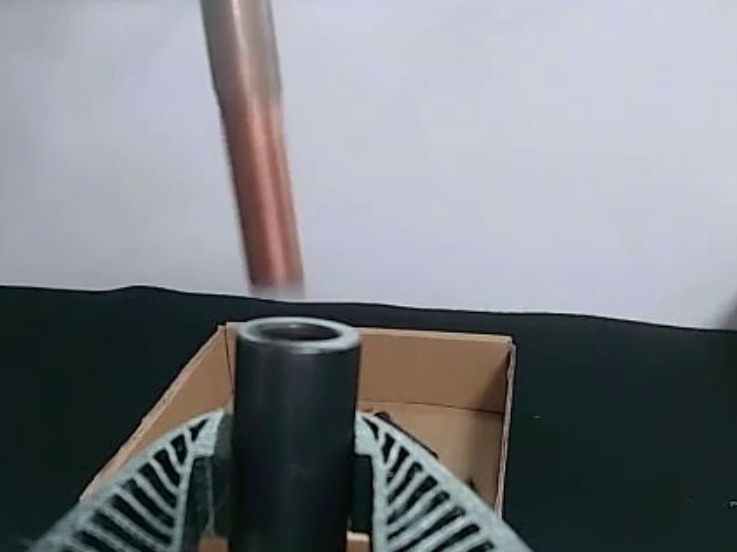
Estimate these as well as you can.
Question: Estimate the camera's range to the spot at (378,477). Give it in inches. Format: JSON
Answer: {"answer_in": 4}

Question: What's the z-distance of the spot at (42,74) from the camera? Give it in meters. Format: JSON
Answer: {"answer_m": 0.52}

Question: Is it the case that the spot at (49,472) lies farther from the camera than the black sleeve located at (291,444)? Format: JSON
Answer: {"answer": true}

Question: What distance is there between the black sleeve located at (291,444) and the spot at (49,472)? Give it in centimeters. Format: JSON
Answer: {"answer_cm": 32}

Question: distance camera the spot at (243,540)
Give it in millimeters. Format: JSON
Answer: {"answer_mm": 119}

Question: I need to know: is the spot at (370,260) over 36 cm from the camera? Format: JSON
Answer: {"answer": true}

